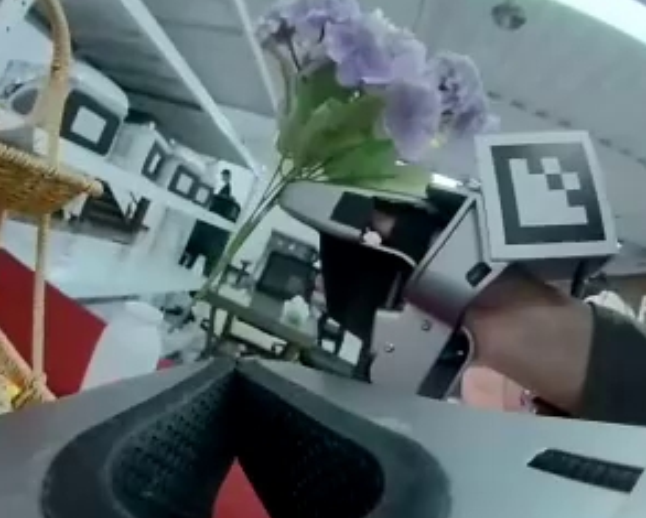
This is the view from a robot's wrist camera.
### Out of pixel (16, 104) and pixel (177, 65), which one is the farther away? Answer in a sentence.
Pixel (177, 65) is the farther one.

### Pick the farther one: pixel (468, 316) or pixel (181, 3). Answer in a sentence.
Pixel (181, 3) is farther.

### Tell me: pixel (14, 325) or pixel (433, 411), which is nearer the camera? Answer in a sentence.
Pixel (433, 411) is closest.

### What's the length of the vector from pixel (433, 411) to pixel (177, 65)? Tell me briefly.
Estimated: 113.2 cm.

